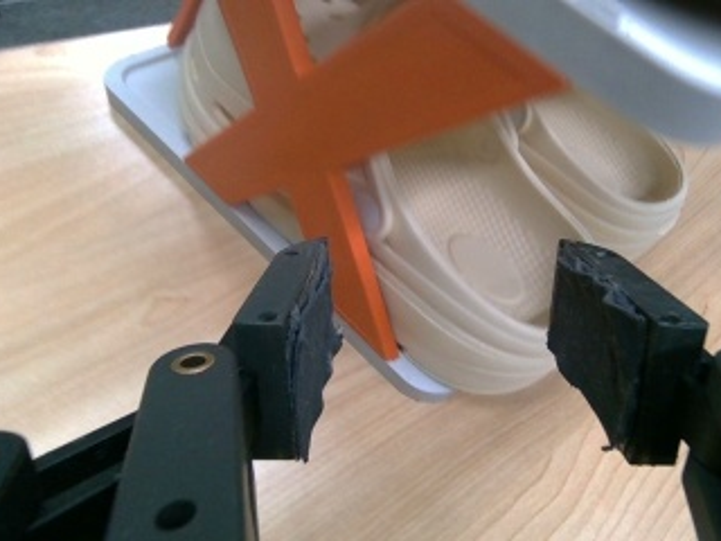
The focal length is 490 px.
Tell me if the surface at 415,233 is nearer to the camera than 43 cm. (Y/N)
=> Y
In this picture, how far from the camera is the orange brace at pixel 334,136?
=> 16 cm
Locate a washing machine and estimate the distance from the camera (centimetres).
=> no washing machine visible
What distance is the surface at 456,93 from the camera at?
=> 12 cm
